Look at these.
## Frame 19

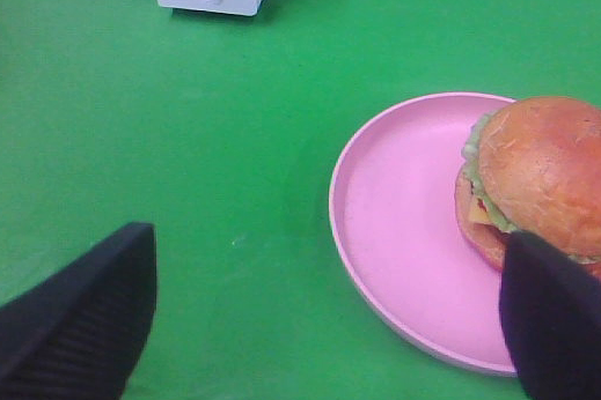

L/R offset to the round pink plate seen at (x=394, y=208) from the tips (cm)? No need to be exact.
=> 5 cm right
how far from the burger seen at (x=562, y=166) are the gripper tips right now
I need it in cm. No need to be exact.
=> about 23 cm
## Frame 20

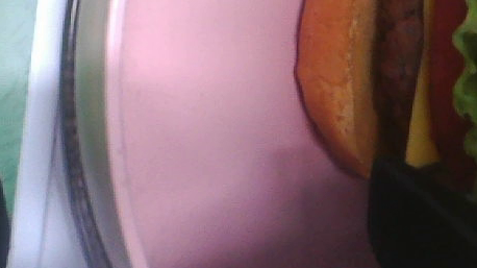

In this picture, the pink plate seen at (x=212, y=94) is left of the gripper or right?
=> right
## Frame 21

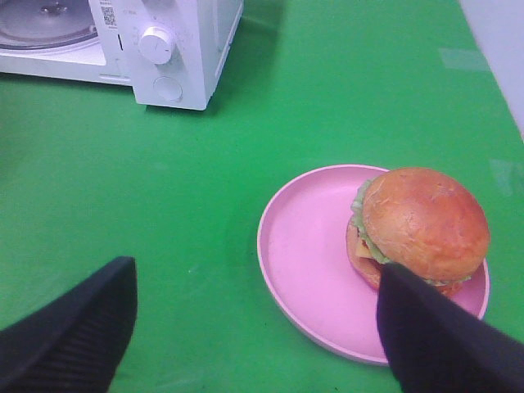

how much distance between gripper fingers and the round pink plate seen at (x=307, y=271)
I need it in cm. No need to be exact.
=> about 27 cm
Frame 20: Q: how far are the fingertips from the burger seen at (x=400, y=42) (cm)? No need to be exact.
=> about 9 cm
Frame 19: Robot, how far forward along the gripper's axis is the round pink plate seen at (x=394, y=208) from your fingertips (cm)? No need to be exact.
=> about 25 cm
